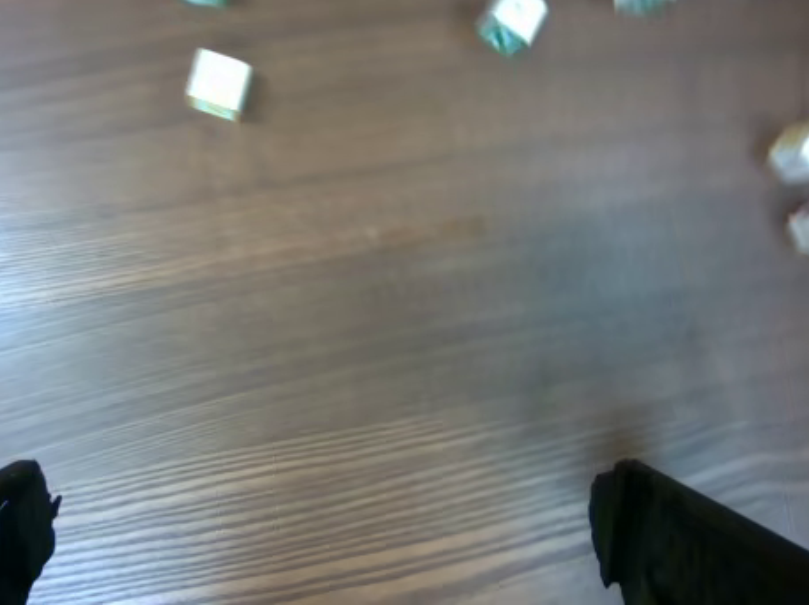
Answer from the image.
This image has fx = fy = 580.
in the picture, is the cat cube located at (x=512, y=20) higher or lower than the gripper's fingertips Higher
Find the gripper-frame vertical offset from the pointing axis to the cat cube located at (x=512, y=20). Up by 6.5 cm
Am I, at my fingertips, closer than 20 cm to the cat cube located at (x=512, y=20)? No
